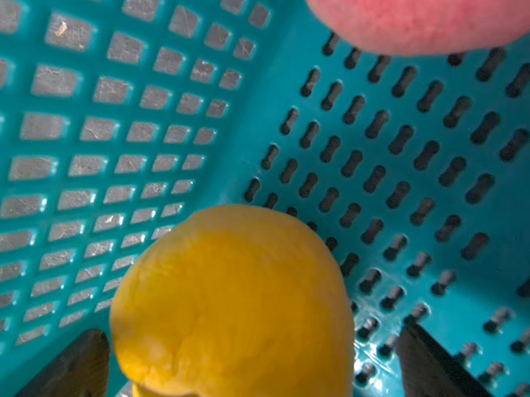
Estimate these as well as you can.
### Could you say whether the yellow fruit seen at (232, 327) or the teal basket seen at (64, 67) is closer to the end effector tips?
A: the teal basket
B: the yellow fruit
B

